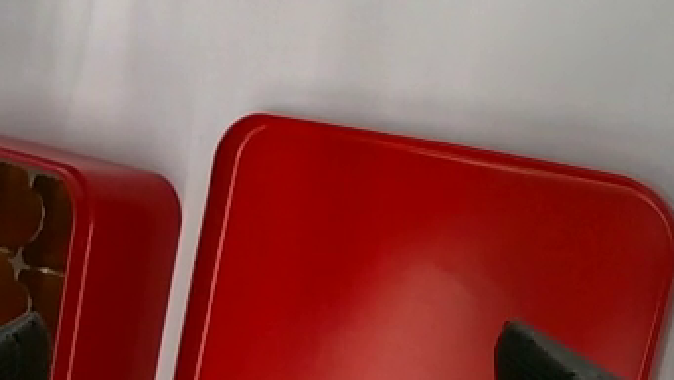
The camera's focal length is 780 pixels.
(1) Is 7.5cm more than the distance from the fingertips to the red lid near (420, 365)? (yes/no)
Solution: no
